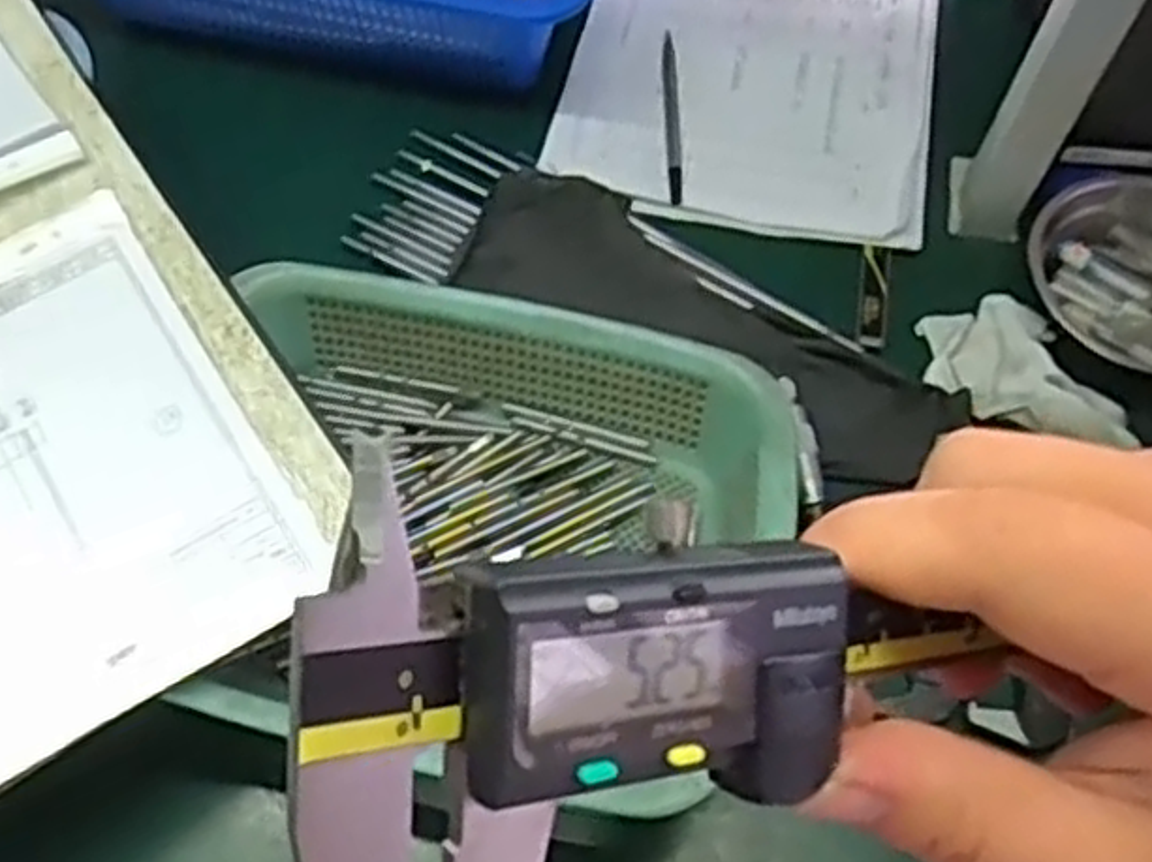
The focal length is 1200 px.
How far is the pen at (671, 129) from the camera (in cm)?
75.1
